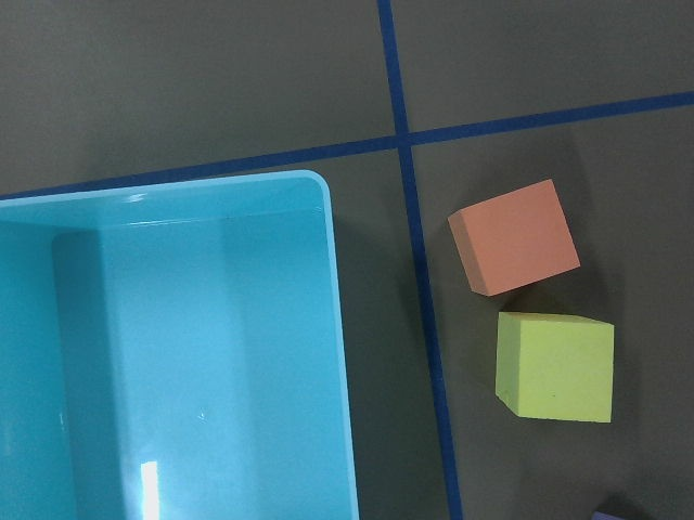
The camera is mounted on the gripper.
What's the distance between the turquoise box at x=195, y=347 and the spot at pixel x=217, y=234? 0.091 m
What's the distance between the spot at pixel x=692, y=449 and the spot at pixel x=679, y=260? 0.146 m
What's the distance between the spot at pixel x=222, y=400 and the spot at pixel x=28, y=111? 0.283 m
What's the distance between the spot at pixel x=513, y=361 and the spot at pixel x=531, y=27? 0.254 m
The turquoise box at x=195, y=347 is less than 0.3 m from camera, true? nope
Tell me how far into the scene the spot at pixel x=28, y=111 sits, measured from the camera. 0.407 m
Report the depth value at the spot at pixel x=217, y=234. 0.399 m
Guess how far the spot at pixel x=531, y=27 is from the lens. 0.387 m
